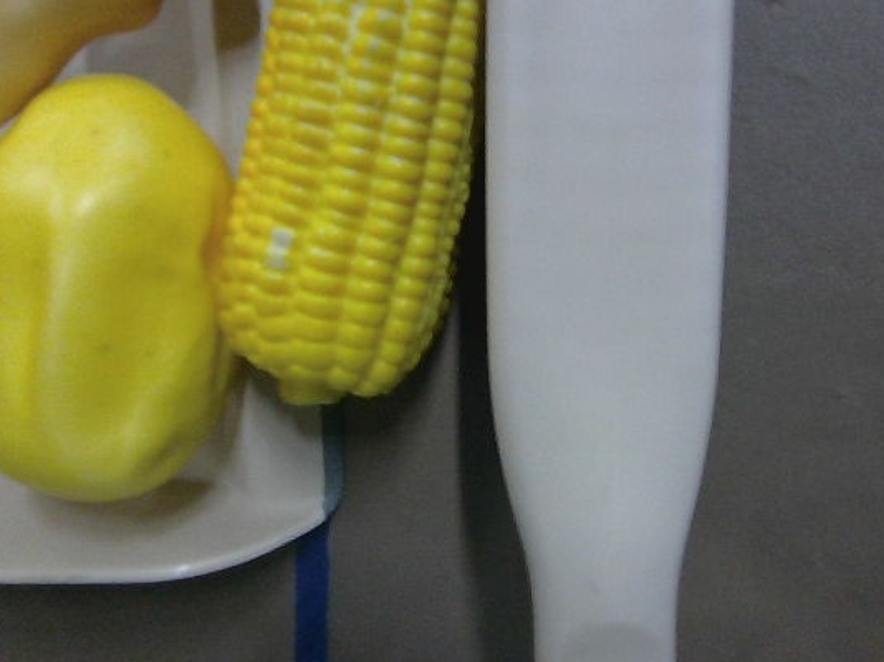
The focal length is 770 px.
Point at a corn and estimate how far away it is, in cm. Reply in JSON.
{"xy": [355, 167], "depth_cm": 14.1}
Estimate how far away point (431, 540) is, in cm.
19.9
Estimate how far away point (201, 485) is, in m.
0.202
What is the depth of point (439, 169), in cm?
14.4
